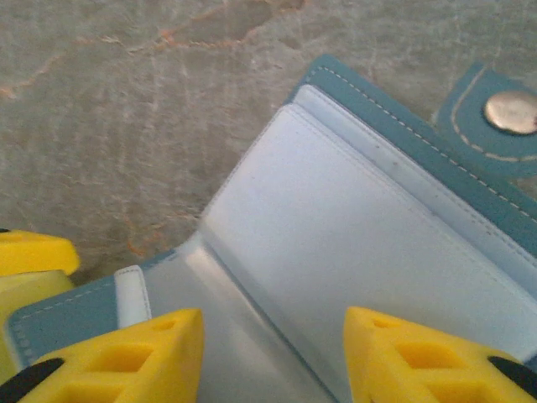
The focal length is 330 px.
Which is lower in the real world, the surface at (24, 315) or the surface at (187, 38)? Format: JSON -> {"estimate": "surface at (187, 38)"}
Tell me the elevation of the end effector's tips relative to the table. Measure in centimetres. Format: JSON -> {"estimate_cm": 2.6}
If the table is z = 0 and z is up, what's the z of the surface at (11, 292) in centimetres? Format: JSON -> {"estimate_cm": 5.8}
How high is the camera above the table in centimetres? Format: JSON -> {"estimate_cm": 10.8}
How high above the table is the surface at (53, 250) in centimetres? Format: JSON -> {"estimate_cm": 2.7}
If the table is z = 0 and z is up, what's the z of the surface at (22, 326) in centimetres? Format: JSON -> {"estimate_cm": 5.9}
